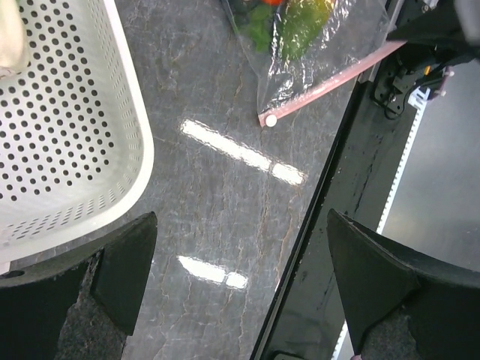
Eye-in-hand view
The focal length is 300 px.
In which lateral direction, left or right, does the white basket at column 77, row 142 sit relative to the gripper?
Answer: left
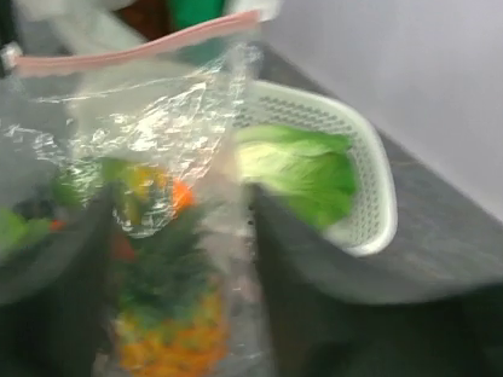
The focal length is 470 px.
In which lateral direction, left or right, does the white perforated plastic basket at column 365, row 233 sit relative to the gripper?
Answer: right
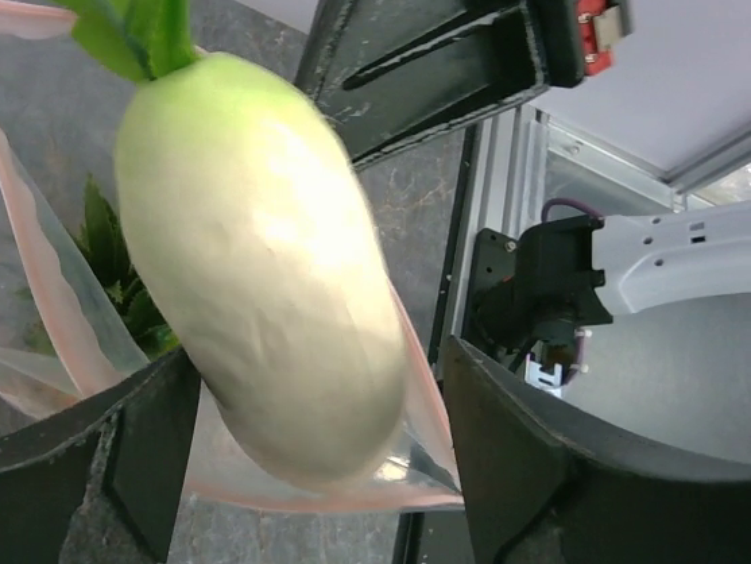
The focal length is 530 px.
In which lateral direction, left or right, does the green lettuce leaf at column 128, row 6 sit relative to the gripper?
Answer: left
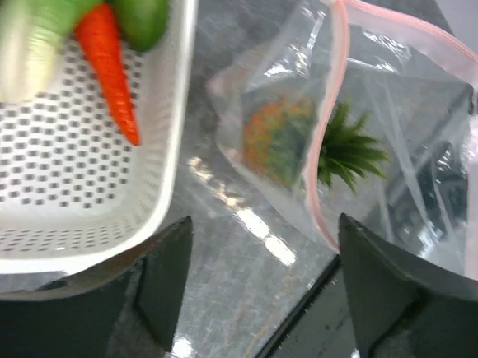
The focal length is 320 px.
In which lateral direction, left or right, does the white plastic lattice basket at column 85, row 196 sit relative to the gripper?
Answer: left
